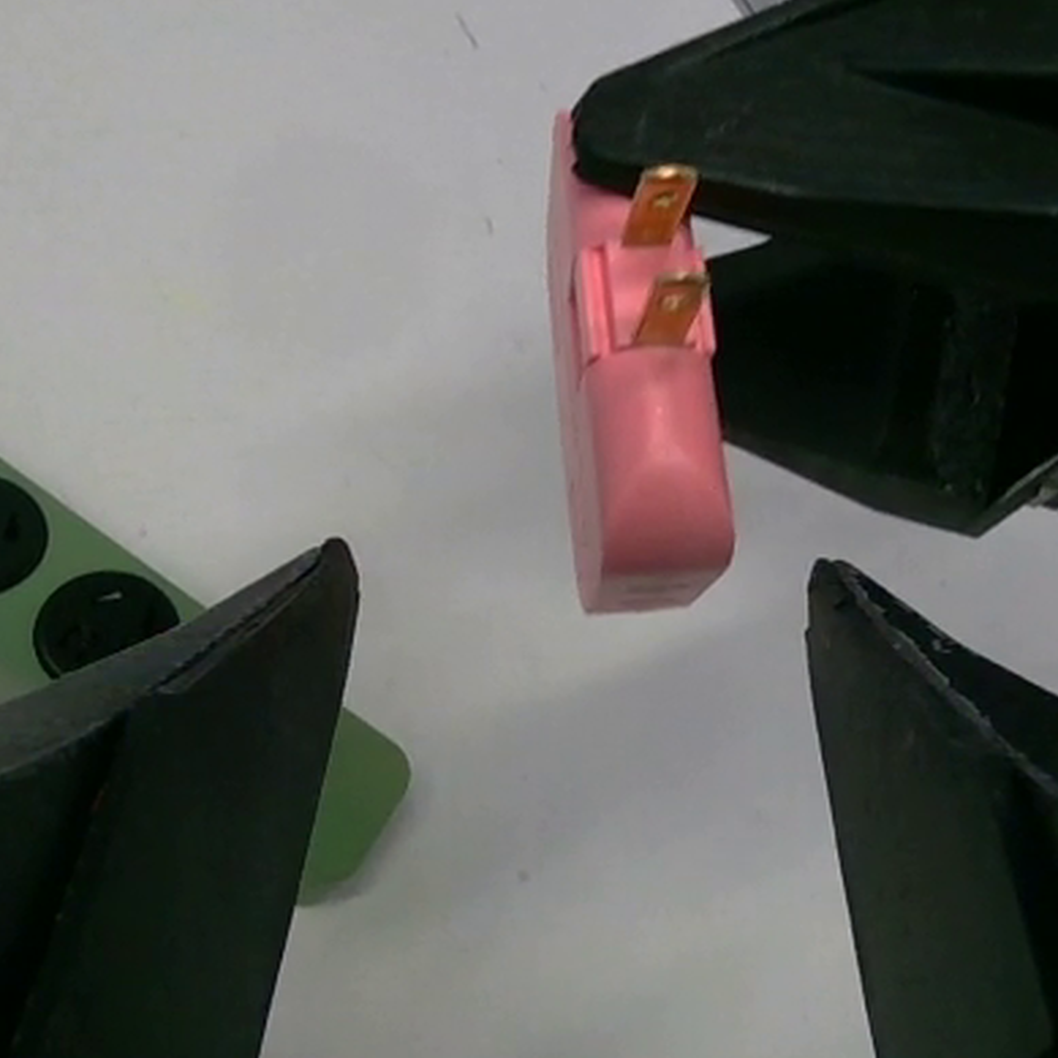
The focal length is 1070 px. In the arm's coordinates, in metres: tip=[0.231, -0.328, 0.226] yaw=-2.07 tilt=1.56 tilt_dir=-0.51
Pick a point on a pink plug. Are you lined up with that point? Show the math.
Pink plug: at (629, 284)
Where the gripper would land if it went straight down: (579, 579)
Offset right in the picture ≈ -0.015 m (as if seen from straight overhead; perspective puts the point's pixel right of the landing spot)
Offset up in the picture ≈ 0.017 m
Picture right, in the arm's axes = (cos(yaw), sin(yaw)) = (cos(-2.07), sin(-2.07)) = (-0.479, -0.878)
Picture up, in the arm's axes = (-sin(yaw), cos(yaw)) = (0.878, -0.479)
Move = offset right × picture right + offset up × picture up = -0.015 × (-0.479, -0.878) + 0.017 × (0.878, -0.479) = (0.022, 0.005) m
Goal = tip + move = (0.231, -0.328) + (0.022, 0.005) = (0.253, -0.323) m
Distance to move = √(0.022² + 0.005²) = 0.023 m
Lined up (within 0.02 m)? 0.023 ≥ 0.02, so no
